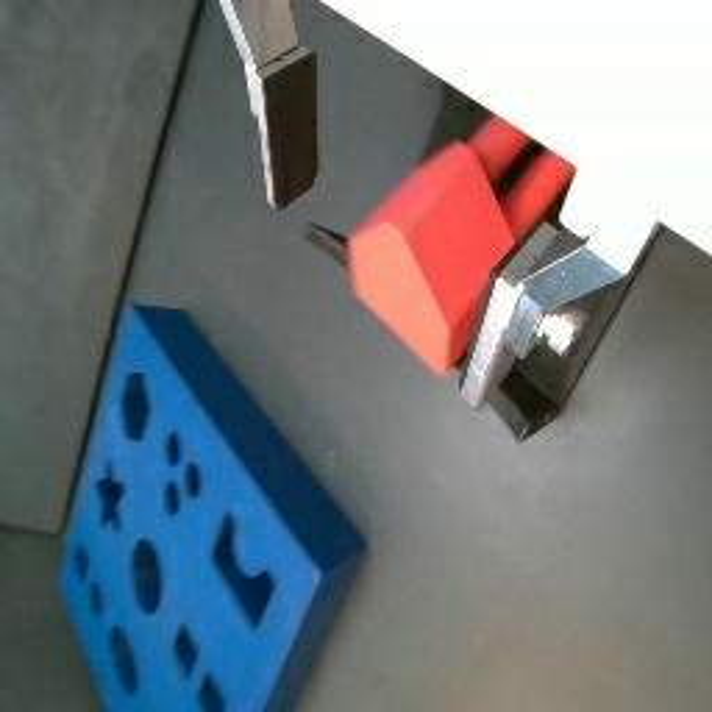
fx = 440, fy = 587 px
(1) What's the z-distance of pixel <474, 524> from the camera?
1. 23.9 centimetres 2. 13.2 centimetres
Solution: 1
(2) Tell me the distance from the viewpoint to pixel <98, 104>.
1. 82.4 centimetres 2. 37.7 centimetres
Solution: 2
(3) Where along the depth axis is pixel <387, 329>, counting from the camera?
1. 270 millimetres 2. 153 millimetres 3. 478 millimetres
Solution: 1
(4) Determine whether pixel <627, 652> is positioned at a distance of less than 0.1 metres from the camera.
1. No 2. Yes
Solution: 1
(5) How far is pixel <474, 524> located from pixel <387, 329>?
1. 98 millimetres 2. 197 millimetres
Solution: 1
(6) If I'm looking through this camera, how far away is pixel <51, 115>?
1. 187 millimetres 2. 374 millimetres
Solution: 2
